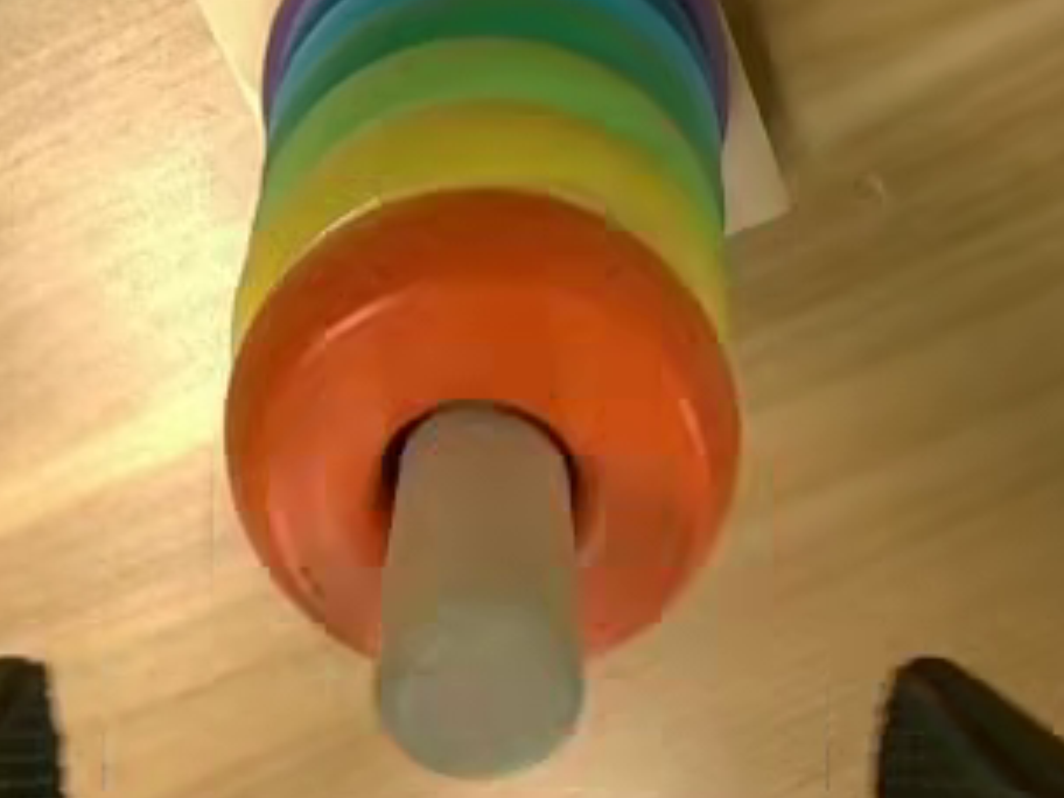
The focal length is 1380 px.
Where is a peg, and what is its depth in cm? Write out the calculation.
Position in the image: (481, 621)
Edge pixels: (383, 591), (579, 591)
Size in pixels = 579 - 383 = 196 px
Physical size ≈ 1.3 cm
Distance from the camera = focal length × physical size / size in pixels = 1380 × 1.3 / 196 = 9.2 cm
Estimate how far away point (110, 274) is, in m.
0.279
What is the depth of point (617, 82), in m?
0.152
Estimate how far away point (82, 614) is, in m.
0.308
